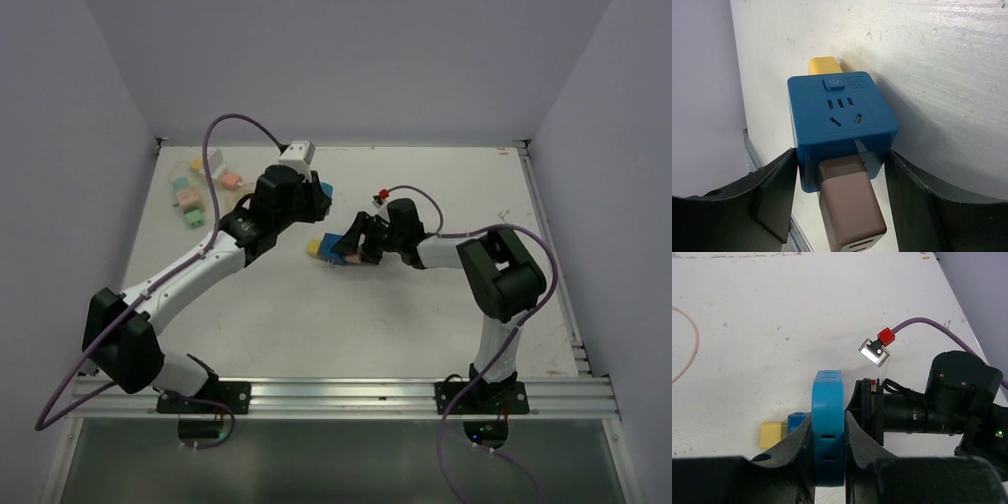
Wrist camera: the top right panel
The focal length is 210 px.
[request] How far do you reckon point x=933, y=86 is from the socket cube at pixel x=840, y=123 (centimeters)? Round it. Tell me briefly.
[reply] Taking depth into account, point x=933, y=86 and the socket cube at pixel x=840, y=123 are 6 cm apart.
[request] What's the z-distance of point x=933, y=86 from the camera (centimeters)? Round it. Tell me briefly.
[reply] The distance from the camera to point x=933, y=86 is 13 cm.
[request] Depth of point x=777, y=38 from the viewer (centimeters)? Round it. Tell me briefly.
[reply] In camera coordinates, point x=777, y=38 has a depth of 31 cm.
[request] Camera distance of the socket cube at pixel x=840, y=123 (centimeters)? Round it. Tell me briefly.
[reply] The range from the camera to the socket cube at pixel x=840, y=123 is 12 cm.
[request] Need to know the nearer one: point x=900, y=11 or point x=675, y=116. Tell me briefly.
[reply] Point x=900, y=11 and point x=675, y=116 differ in depth, and the closer of them is point x=900, y=11.
